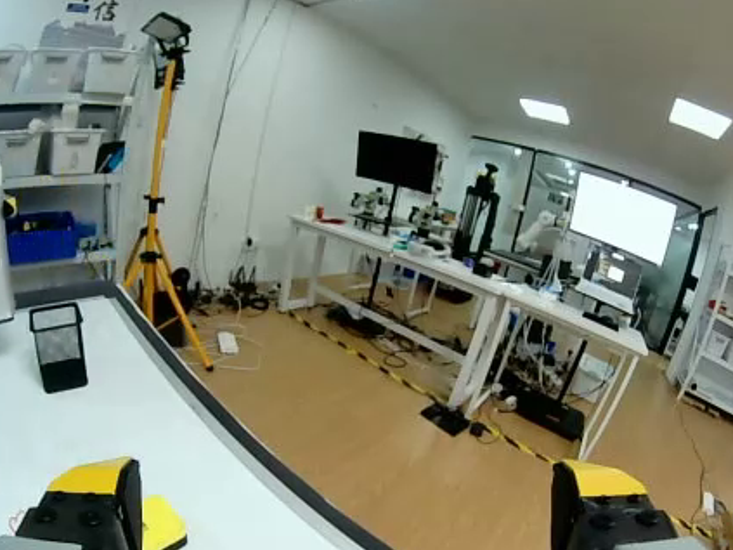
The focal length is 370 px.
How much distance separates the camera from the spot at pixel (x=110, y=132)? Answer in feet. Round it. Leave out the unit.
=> 5
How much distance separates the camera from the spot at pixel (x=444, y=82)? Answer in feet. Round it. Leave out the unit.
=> 14
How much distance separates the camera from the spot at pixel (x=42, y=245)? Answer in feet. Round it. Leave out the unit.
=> 4
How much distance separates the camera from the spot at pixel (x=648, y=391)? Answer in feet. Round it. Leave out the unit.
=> 9
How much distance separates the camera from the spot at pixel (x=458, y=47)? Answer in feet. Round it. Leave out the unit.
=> 10
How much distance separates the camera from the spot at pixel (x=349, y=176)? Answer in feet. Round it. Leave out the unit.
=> 12
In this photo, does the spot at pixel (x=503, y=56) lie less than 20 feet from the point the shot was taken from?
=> yes
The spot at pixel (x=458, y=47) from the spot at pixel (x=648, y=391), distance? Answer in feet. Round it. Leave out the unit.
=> 13
